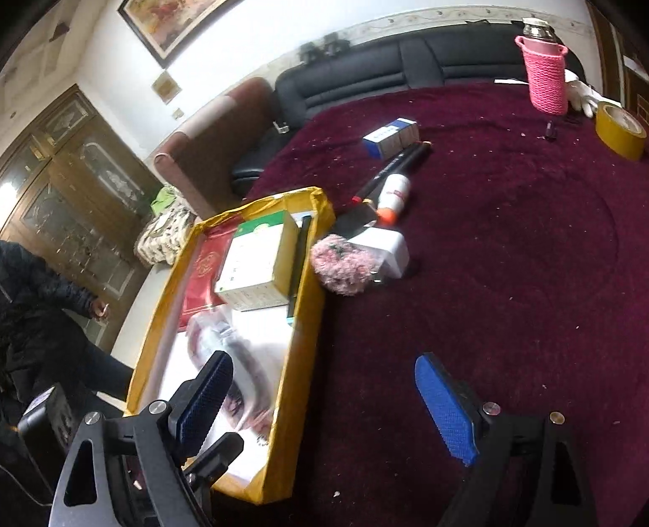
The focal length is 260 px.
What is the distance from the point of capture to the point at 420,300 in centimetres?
20.5

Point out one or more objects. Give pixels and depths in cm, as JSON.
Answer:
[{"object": "maroon cloth", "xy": [495, 266], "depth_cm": 18.9}]

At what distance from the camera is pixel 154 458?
42 millimetres

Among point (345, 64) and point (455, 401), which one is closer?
point (455, 401)

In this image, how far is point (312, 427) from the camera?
175 millimetres

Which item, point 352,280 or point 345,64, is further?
point 345,64

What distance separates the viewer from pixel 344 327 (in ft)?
0.72

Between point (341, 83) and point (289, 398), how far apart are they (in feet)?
4.98

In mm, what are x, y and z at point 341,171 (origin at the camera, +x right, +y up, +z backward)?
(26, 143, -383)

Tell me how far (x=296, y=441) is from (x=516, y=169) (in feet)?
1.21

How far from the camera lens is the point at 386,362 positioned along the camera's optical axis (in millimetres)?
186

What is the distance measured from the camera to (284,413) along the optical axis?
0.16 metres

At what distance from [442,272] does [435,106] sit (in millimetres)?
390

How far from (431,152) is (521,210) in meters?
0.16

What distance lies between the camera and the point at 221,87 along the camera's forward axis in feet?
5.29

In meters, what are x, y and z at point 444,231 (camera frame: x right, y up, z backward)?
(0.119, 0.033, -0.235)

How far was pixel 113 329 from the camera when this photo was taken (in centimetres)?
210.0

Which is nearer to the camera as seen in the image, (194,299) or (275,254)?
(275,254)
